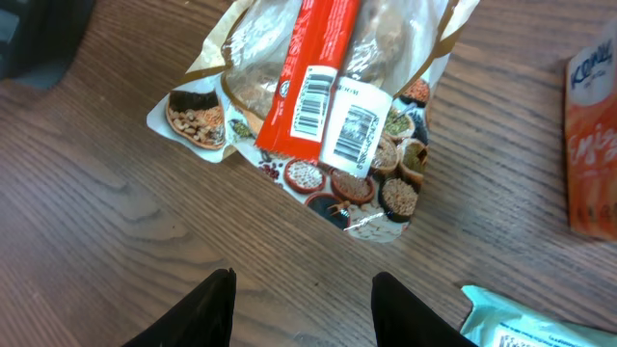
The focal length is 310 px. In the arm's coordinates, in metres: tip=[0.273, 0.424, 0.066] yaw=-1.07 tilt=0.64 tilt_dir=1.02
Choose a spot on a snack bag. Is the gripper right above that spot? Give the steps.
Snack bag: pixel (590, 77)
Where the gripper would land: (354, 255)
Gap right in the image ≈ 0.095 m
Gap up in the image ≈ 0.073 m
Image right, in the arm's axes = (cos(yaw), sin(yaw)) = (cos(-1.07), sin(-1.07)) = (0.480, -0.877)
Image up, in the arm's axes = (-sin(yaw), cos(yaw)) = (0.877, 0.480)
Move = gap right × image right + gap up × image up = 0.095 × (0.480, -0.877) + 0.073 × (0.877, 0.480) = (0.110, -0.048) m
Target = tip + move = (0.273, 0.424) + (0.110, -0.048) = (0.383, 0.376) m
Distance to move = √(0.110² + (-0.048)²) = 0.120 m
Lined up (within 0.02 m)? 0.120 ≥ 0.02, so no
